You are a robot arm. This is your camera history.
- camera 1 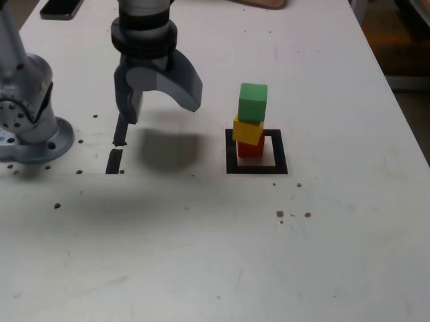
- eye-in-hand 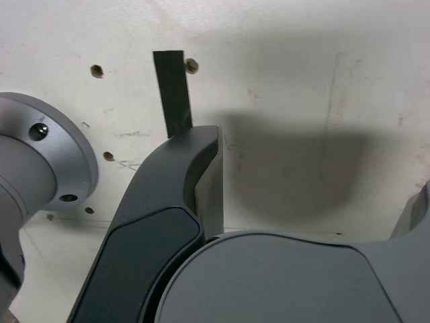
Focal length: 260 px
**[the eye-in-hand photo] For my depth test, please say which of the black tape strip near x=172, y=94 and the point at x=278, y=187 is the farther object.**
The point at x=278, y=187.

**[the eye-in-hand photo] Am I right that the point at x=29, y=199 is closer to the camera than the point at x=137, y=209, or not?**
No.

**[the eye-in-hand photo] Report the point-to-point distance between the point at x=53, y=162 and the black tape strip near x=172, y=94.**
Approx. 11.5 centimetres.

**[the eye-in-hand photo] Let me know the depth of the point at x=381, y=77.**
Approx. 15.5 centimetres.

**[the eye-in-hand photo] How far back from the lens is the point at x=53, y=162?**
Approx. 20.9 centimetres.

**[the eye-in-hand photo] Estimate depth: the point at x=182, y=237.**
Approx. 6.7 centimetres.

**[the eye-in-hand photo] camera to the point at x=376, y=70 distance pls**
Approx. 15.4 centimetres.

